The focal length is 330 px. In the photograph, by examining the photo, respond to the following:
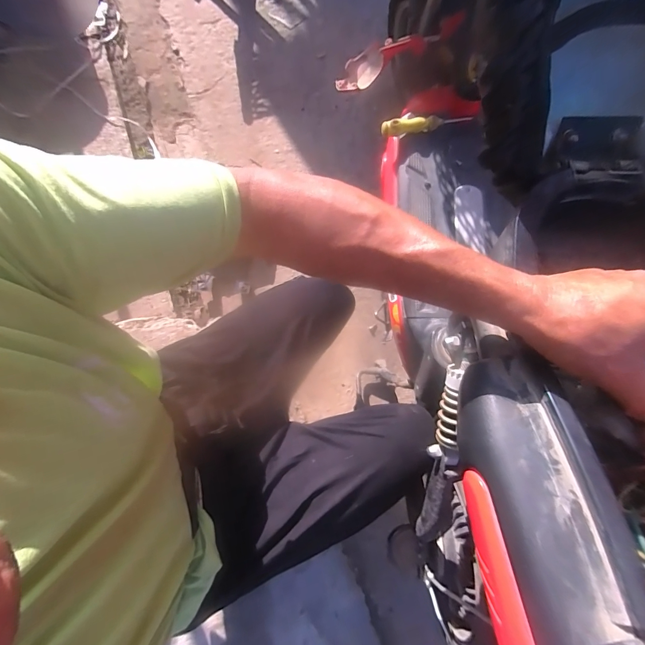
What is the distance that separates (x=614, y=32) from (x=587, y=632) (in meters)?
0.506

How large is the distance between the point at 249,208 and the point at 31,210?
0.453ft

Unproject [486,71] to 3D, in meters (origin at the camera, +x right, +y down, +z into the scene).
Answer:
(0.139, -0.212, 0.282)

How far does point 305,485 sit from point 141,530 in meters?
0.284

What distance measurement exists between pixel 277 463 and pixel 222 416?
0.412 feet

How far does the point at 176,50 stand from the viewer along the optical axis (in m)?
1.224

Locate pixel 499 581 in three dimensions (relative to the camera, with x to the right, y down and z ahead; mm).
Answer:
(118, 173, 222)

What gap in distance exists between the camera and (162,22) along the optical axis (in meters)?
1.243

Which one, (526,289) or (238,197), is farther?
(238,197)

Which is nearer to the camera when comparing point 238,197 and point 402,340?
point 238,197

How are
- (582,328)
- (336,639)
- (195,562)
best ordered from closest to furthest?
(582,328), (195,562), (336,639)

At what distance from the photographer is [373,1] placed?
110.2 centimetres

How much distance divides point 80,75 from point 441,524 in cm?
174.5

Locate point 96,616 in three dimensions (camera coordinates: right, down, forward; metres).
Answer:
(-0.126, 0.165, 0.186)

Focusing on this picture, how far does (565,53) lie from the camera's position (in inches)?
13.19

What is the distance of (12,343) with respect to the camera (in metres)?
0.178

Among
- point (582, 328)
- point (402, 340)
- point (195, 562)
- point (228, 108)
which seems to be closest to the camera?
point (582, 328)

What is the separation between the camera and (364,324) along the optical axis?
97.9cm

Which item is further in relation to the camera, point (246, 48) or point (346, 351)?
point (246, 48)

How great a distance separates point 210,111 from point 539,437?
1362mm

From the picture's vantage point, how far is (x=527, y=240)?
11.92 inches

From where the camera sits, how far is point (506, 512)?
0.229 m

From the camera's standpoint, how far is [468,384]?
11.45 inches
